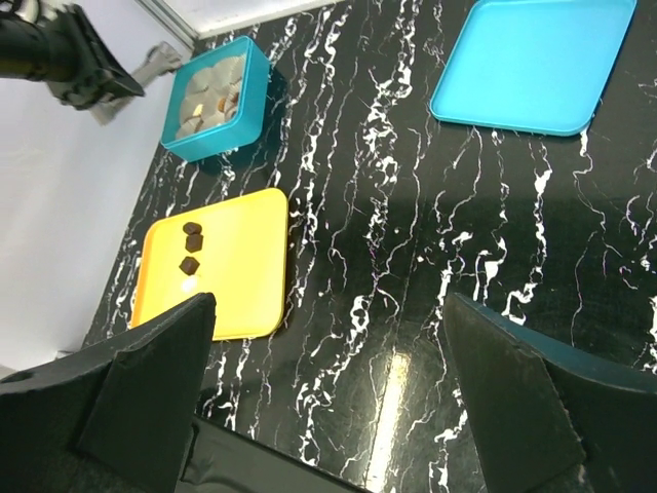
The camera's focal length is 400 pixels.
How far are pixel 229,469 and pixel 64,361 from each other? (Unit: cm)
49.2 centimeters
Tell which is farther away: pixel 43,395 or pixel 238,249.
pixel 238,249
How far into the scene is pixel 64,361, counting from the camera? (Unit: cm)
8.7 centimeters
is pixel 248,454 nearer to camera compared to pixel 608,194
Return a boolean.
false
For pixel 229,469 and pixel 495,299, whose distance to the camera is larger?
pixel 229,469
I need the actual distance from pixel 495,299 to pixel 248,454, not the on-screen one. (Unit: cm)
35.0 centimeters
